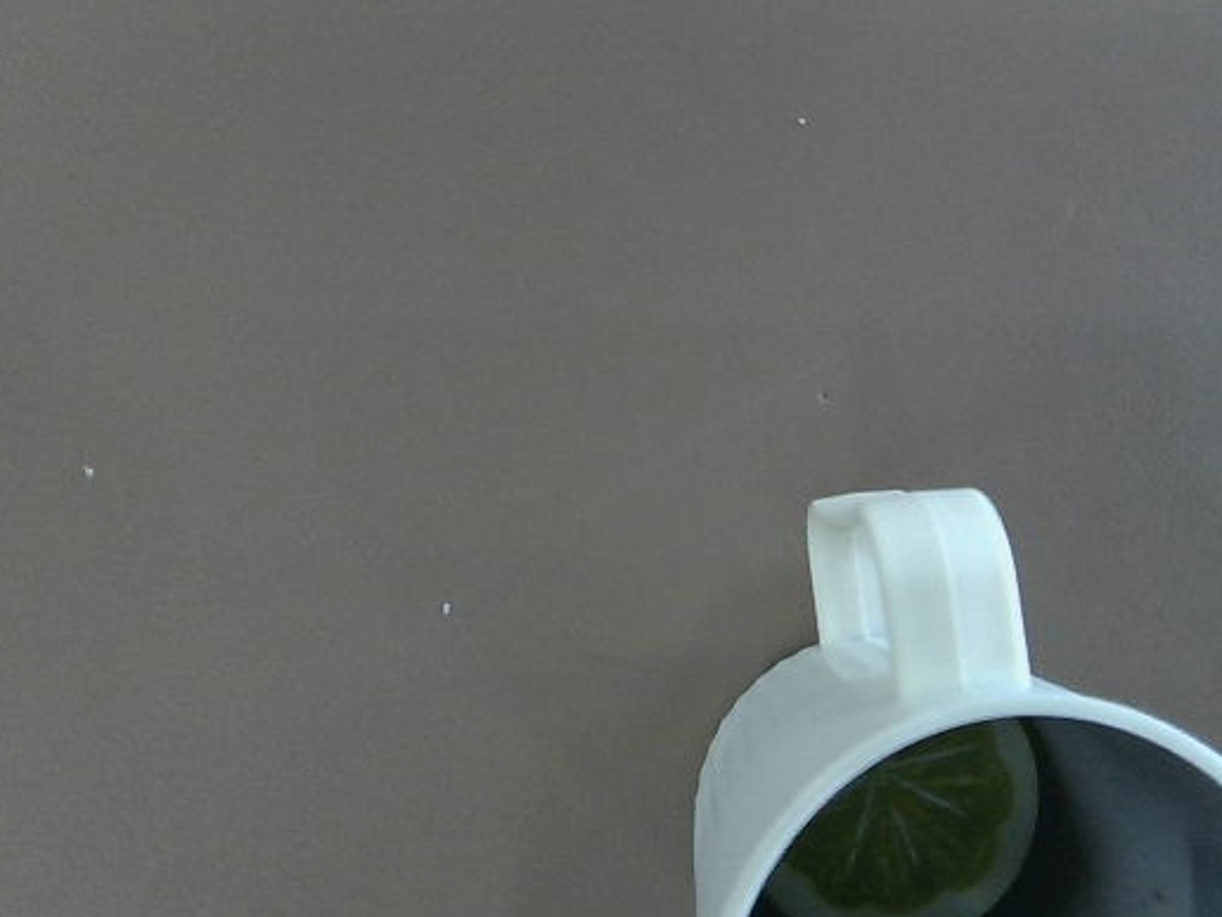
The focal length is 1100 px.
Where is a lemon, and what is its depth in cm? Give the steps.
Pixel: (910, 854)
Edges: (785, 911), (1037, 785)
Size in the image = √((1037 − 785)² + (911 − 785)²) = 282 px
True size ≈ 5.8 cm
Depth = focal length × true size ÷ size in the image = 1100 × 5.8 ÷ 282 = 22.6 cm
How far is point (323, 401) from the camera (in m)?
0.23
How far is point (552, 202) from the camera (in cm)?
23.4
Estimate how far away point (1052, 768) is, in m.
0.22
